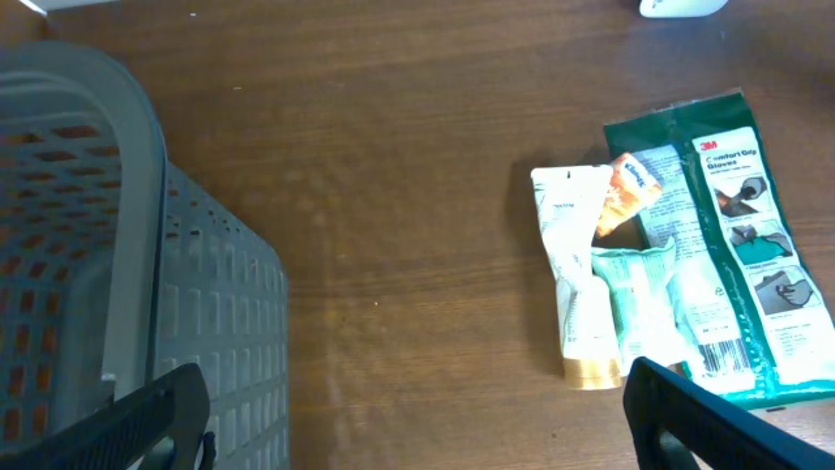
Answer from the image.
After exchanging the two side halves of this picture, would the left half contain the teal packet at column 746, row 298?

yes

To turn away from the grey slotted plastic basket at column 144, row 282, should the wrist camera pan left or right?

right

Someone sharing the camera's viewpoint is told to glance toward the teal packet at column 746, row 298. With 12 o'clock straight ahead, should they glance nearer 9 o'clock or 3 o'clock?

3 o'clock

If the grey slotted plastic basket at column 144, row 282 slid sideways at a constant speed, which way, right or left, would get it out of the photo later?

right

